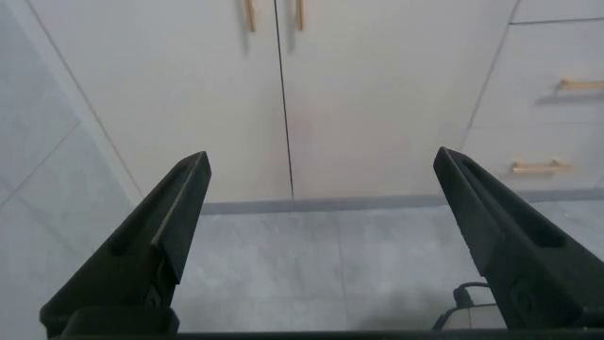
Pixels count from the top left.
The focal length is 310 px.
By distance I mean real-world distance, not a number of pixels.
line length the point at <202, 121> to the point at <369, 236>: 54.1 cm
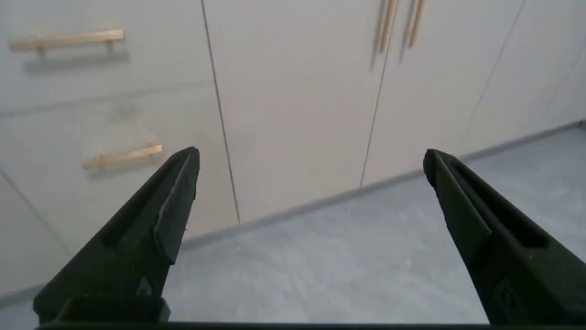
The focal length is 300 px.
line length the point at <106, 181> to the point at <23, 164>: 13.6 cm
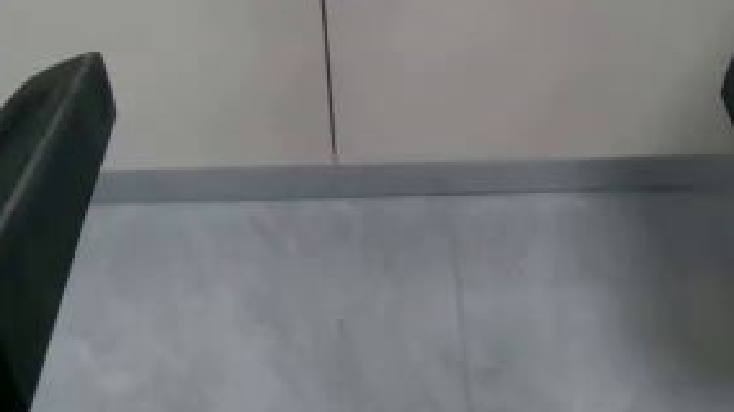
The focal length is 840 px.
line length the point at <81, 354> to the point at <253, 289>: 17.9 cm
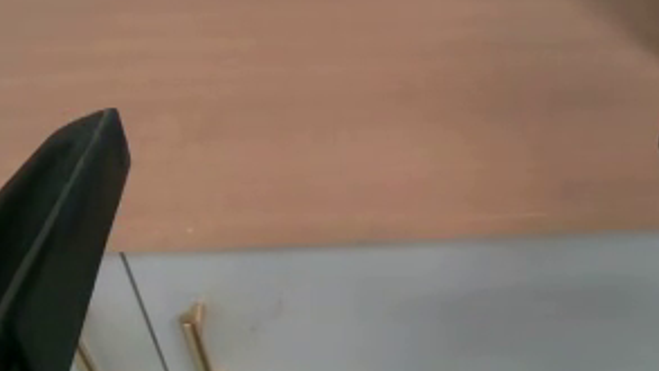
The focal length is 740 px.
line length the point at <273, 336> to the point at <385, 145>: 14.8 cm
